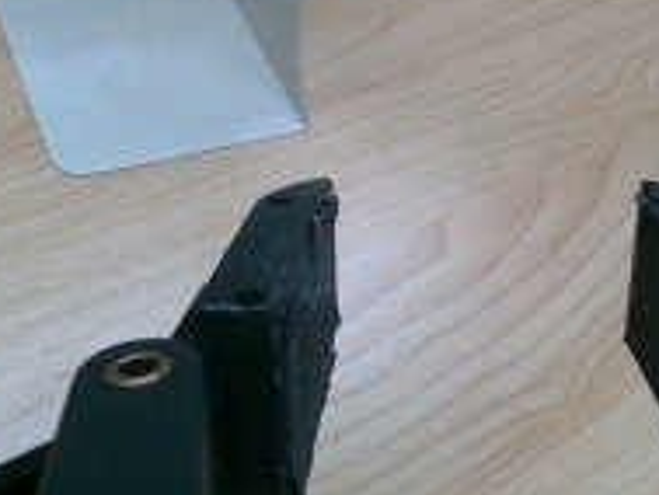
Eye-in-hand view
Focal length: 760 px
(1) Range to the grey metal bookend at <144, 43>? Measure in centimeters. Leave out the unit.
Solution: 27.8
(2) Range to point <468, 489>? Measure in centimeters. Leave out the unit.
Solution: 20.7
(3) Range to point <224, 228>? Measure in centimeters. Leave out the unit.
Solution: 24.1
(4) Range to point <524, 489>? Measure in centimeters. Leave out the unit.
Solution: 21.0
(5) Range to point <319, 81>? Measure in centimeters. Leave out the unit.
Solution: 28.8
